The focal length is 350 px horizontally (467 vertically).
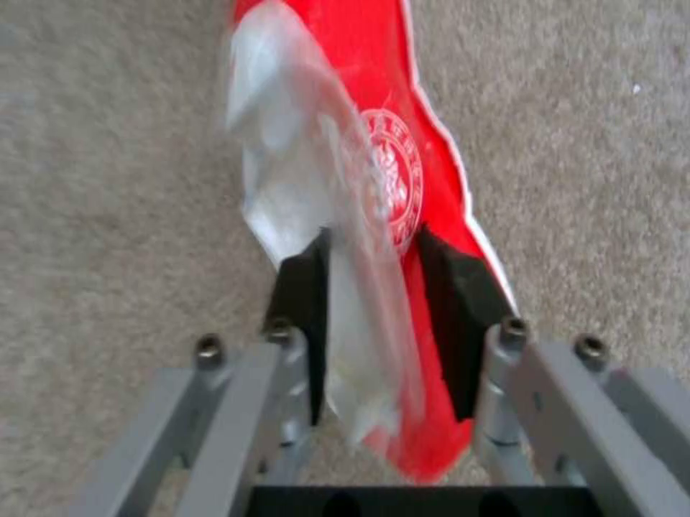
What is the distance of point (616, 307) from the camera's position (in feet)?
0.710

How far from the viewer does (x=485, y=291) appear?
9.8 cm

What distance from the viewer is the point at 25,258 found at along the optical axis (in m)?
0.140

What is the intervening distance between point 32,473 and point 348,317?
138 mm

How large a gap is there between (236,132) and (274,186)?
3.1 centimetres

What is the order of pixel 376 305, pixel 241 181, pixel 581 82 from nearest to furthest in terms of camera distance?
pixel 376 305 < pixel 241 181 < pixel 581 82

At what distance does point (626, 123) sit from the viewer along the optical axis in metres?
0.215

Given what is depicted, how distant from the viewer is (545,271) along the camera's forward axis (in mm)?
203

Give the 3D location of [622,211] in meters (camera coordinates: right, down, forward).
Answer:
(0.172, -0.023, 0.216)

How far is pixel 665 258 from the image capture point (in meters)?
0.224

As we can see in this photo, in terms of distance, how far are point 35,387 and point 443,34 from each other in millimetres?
224

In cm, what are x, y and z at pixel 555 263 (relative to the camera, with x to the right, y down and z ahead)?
(12.3, 0.2, 20.5)

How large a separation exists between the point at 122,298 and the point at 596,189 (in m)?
0.259

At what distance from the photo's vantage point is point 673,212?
22.5 centimetres

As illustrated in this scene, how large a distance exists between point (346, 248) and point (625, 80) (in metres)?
0.206

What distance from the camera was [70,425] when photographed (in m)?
0.146

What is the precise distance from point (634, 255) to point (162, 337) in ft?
0.891

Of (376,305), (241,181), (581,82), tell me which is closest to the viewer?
(376,305)

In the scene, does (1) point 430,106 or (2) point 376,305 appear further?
(1) point 430,106

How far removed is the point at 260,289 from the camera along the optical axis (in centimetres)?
16.4

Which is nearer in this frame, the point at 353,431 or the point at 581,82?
the point at 353,431

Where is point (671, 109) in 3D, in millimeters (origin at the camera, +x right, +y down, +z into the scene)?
(207, -72, 222)

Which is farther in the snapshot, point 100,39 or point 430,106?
point 430,106
